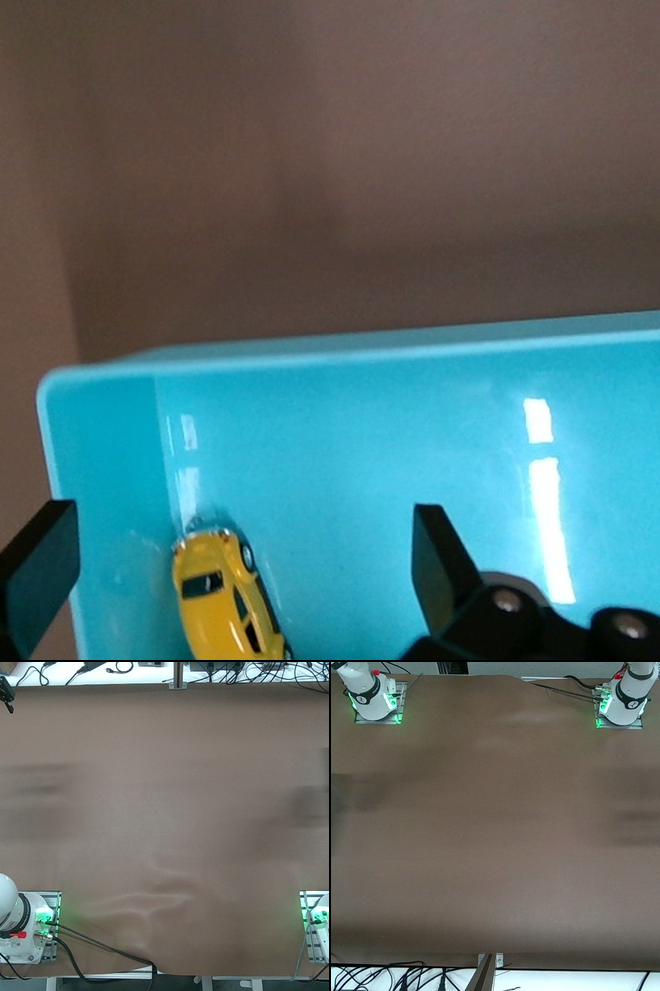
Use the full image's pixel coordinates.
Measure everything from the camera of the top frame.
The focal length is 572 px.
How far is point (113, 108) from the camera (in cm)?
32.5
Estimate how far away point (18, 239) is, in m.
0.34
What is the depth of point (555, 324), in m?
0.27
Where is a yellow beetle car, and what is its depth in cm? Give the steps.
Location: (227, 613)
Edge pixels: (180, 616), (263, 588)
Span in pixels = sqrt((263 - 180)**2 + (616 - 588)**2) = 88 px
True span ~ 4.9 cm
Depth = focal length * true span / span in pixels = 572 * 4.9 / 88 = 31.9 cm
